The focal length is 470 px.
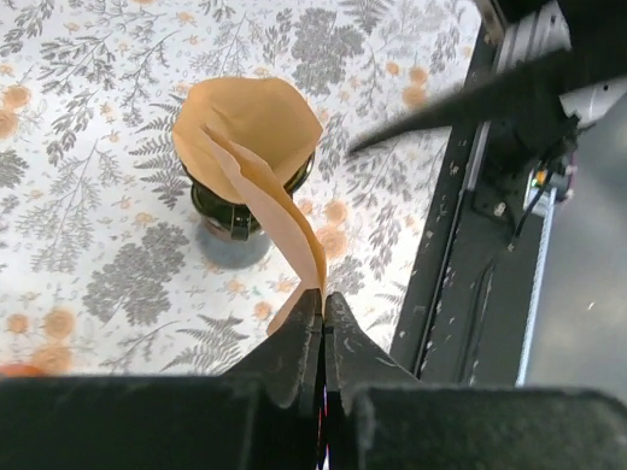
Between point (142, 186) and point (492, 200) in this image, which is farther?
point (492, 200)

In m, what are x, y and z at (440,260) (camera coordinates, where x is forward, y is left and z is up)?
(0.600, -0.164, -0.033)

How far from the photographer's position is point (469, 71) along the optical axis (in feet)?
2.335

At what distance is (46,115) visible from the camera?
0.570m

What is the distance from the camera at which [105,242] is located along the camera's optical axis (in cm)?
53.1

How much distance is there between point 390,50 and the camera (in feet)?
2.286

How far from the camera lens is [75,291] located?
0.509 m

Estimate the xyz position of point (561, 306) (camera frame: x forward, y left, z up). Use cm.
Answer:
(60.3, -32.5, -9.4)

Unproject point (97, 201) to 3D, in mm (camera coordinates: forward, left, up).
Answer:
(545, 248, 38)

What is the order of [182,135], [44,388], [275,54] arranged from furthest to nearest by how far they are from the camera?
[275,54] > [182,135] > [44,388]

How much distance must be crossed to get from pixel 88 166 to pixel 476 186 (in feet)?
1.615

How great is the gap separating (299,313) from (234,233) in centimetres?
24.9

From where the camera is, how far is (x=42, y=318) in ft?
1.621

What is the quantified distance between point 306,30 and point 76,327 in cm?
49.5

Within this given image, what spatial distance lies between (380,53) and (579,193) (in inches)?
14.00

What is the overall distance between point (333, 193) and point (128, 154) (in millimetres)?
253

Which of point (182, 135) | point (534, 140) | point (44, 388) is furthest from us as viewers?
point (534, 140)

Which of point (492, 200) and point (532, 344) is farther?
point (492, 200)

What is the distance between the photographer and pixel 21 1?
61.5 centimetres

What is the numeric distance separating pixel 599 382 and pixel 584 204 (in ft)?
0.821

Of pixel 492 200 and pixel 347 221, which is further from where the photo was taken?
pixel 492 200

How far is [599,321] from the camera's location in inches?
23.82

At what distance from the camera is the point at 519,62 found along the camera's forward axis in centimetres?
15.5
